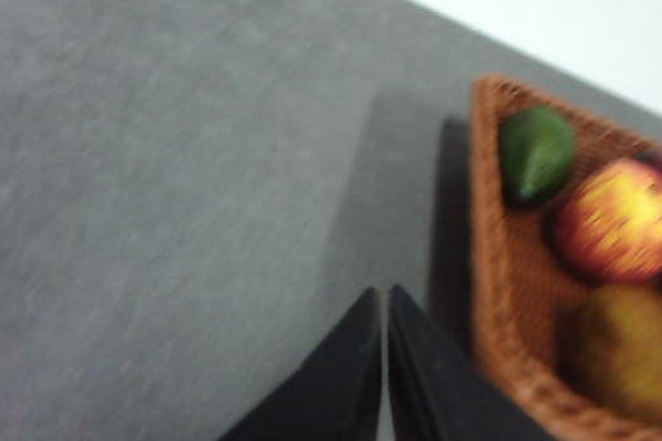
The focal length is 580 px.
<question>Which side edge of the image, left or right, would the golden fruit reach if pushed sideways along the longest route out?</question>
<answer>left</answer>
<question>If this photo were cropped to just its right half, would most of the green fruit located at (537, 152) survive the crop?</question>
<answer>yes</answer>
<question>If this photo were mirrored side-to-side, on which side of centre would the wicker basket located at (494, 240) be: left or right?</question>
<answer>left</answer>
